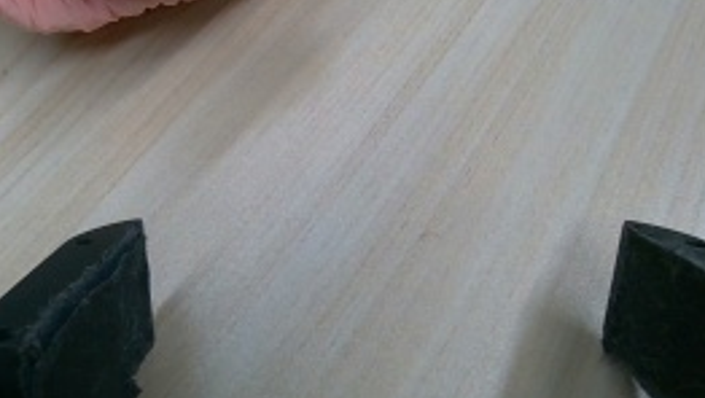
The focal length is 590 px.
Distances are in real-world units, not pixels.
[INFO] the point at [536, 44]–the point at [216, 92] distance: 0.076m
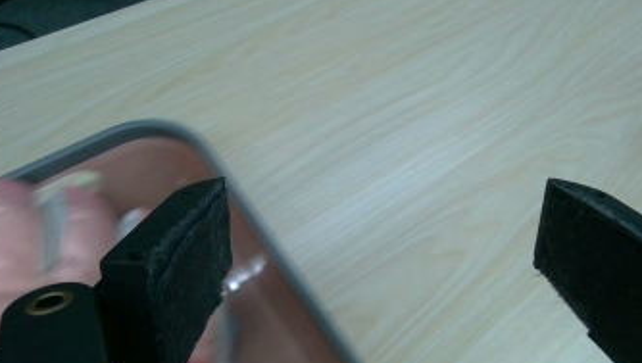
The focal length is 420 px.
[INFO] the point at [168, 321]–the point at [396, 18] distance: 0.401m
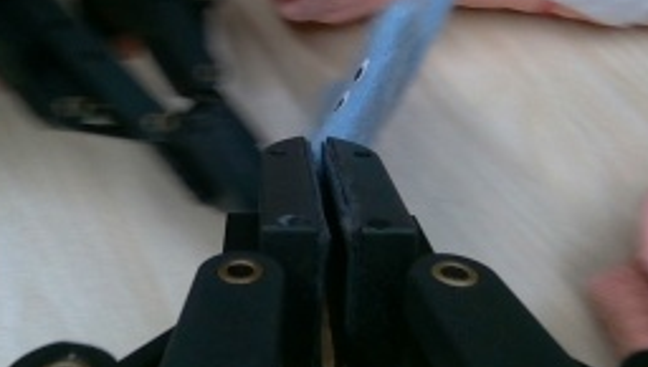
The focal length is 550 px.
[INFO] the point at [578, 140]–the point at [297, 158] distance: 0.137m
